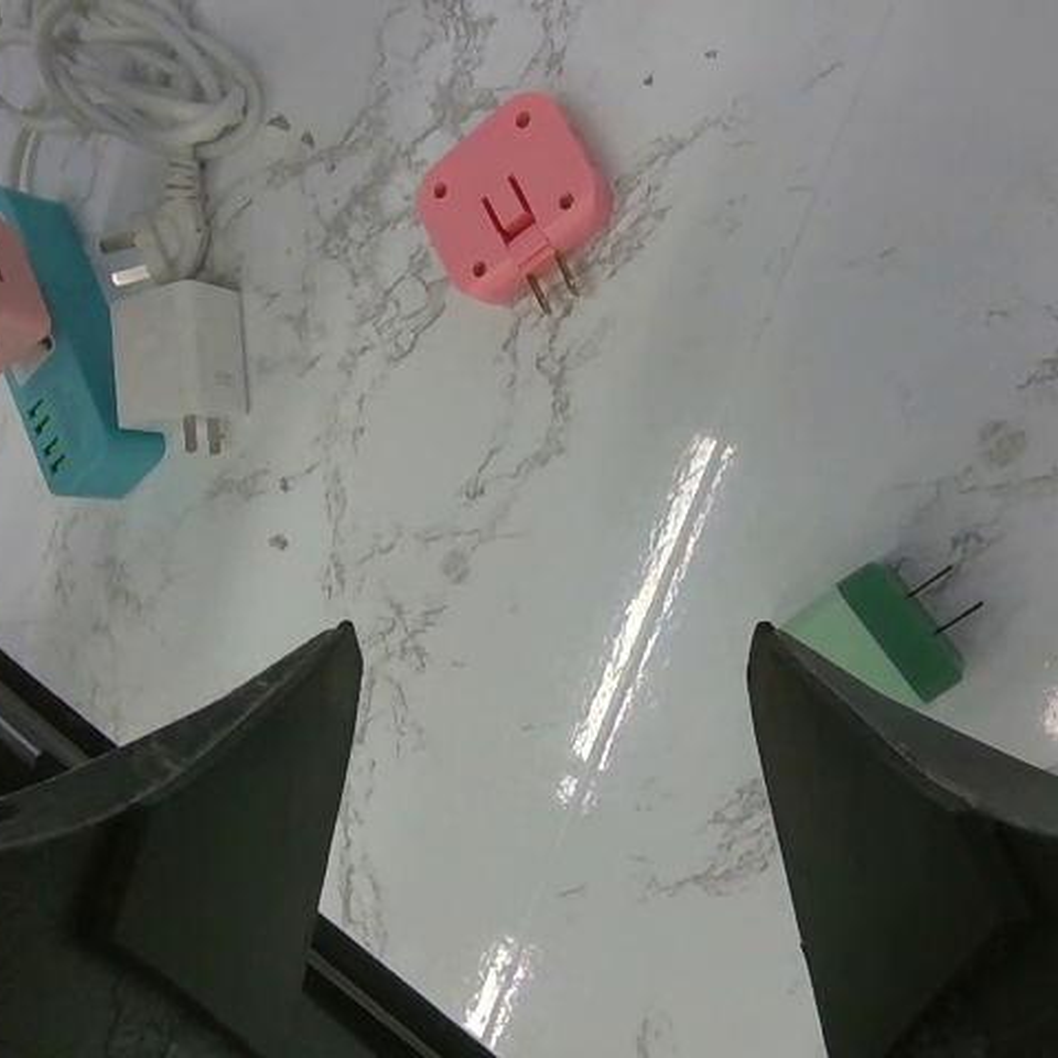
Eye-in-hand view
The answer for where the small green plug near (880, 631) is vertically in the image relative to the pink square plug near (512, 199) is down.
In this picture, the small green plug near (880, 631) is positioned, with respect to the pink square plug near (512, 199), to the right.
